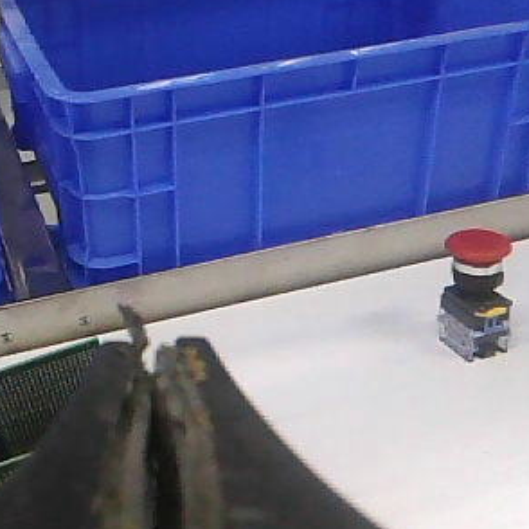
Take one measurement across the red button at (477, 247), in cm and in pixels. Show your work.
Physical size ≈ 3.9 cm
Edges: (445, 247), (511, 247)
Size in the image = 511 - 445 = 66 px
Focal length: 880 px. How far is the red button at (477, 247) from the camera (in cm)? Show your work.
Distance from the camera = focal length × physical size / size in the image = 880 × 3.9 / 66 = 52.0 cm
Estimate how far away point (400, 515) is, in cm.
45.0
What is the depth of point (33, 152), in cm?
80.9
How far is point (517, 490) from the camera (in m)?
0.46
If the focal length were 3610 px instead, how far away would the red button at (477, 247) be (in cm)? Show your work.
Distance from the camera = focal length × physical size / size in the image = 3610 × 3.9 / 66 = 213.3 cm
